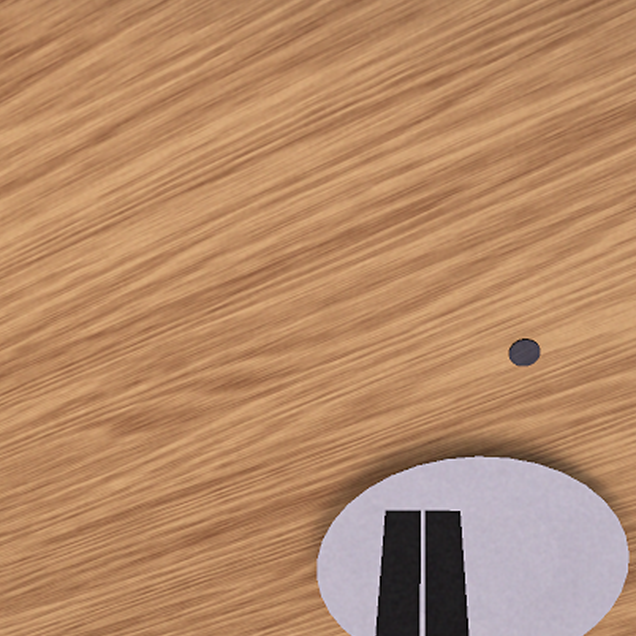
To face the plate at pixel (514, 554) head-on, the arm should shift in its camera frame down.
The approach-axis offset between the TCP and the coin is 305 mm.
To grasp the coin, the jaws have to slide right.
Aligning the TCP with the spot at pixel (34, 405) requires a shift to the left.
The Euclidean distance from the gripper fingertips to the spot at pixel (372, 276) is 303 mm.
